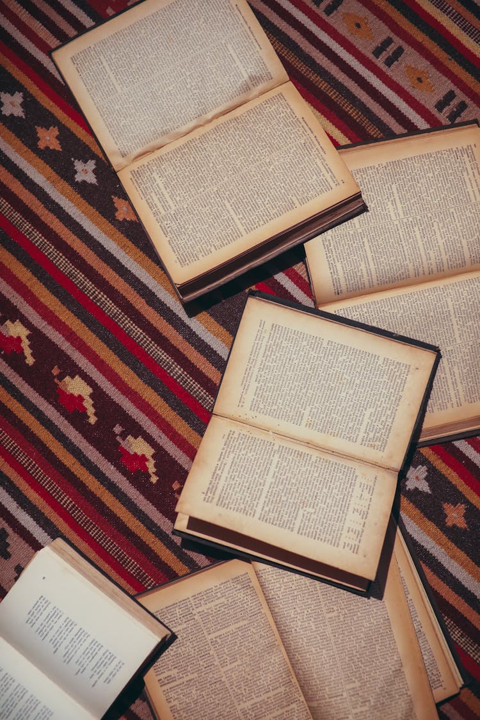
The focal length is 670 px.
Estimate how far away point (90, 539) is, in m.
0.781
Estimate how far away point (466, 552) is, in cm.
77.9
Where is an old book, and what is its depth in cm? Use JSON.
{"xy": [306, 441], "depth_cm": 73.0}
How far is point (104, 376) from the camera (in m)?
0.794
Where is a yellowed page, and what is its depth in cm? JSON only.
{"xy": [237, 182], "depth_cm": 74.1}
